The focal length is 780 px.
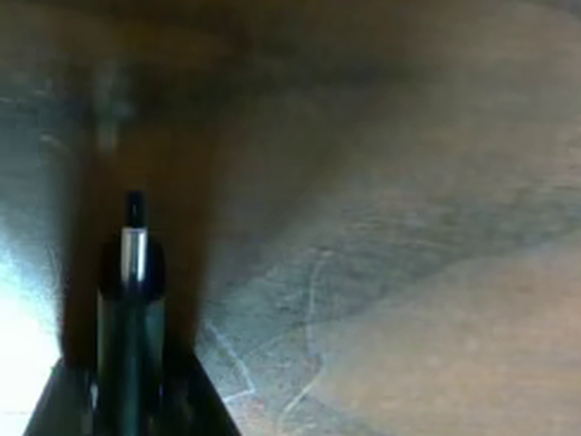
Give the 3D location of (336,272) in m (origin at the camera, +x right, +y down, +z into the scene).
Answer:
(0.005, 0.006, 0.092)

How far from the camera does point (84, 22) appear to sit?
64 millimetres

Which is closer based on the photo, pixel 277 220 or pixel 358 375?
pixel 277 220

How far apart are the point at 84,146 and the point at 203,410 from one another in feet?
0.102

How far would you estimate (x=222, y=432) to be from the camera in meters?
0.081

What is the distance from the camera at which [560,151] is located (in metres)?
0.084

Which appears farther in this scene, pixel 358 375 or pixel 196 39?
pixel 358 375

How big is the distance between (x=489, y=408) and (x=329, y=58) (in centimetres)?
6.2

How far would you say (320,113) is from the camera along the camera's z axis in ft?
0.249

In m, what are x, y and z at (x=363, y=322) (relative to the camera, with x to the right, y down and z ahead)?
(0.008, 0.012, 0.099)

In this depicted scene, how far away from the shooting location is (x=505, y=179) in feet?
0.281

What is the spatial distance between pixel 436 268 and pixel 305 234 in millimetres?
16

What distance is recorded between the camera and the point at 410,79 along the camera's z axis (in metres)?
0.075

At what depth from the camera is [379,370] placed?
0.106 meters

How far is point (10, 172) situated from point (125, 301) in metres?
0.020

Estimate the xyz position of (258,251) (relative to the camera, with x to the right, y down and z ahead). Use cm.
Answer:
(-0.4, 0.4, 8.7)

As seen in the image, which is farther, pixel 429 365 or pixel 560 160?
pixel 429 365

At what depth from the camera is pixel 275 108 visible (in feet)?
0.244

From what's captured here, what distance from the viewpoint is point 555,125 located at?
0.082 meters
